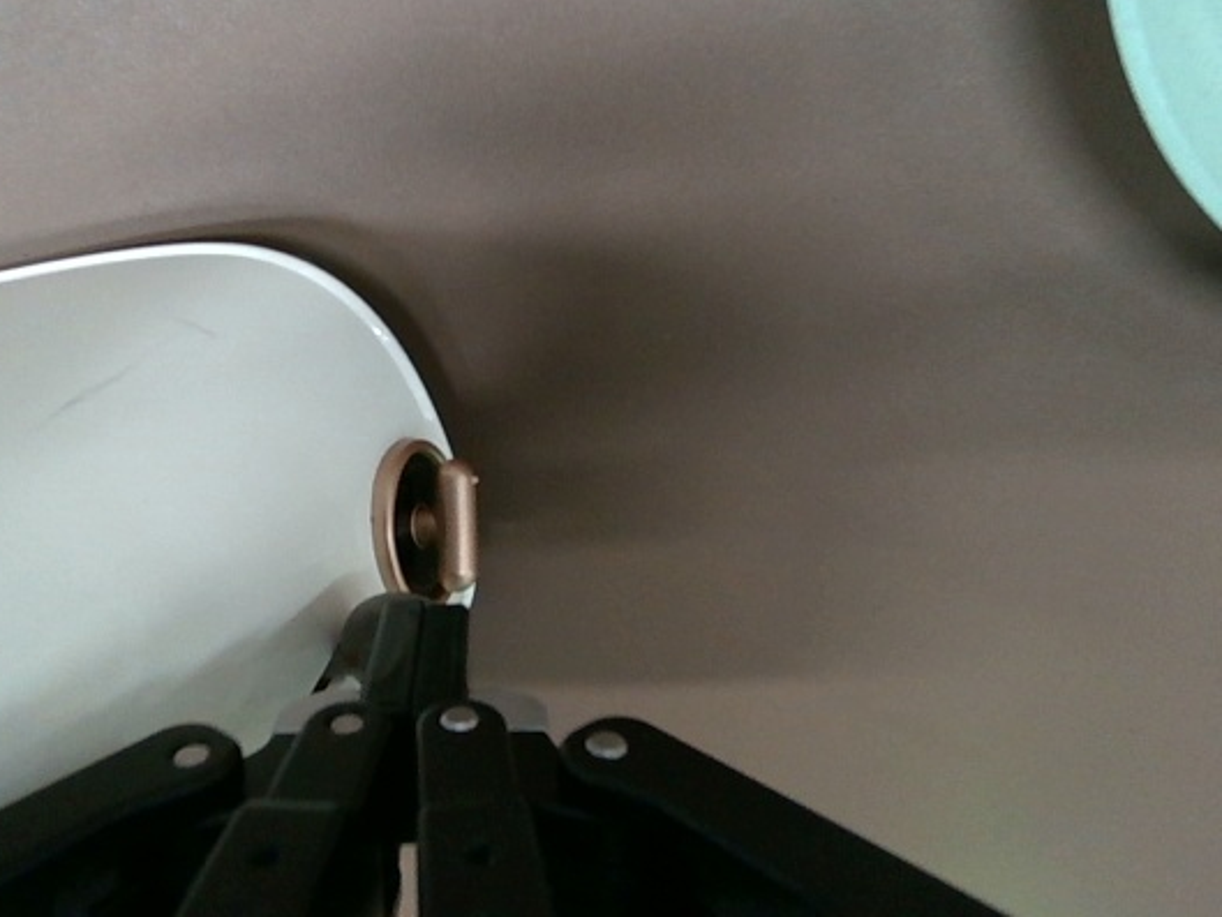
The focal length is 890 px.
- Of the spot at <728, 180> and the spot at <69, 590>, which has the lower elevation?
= spot at <728, 180>
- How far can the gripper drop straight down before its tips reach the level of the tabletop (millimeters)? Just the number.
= 89
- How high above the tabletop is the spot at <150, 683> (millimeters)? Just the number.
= 118
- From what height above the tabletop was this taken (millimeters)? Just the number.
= 193
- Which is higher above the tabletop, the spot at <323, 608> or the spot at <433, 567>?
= spot at <323, 608>
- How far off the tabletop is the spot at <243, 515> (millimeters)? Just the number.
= 86
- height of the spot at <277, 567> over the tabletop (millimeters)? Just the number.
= 87
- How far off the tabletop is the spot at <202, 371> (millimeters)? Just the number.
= 65
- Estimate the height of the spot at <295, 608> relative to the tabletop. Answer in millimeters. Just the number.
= 89
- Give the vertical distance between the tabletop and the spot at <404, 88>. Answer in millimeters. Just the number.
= 0
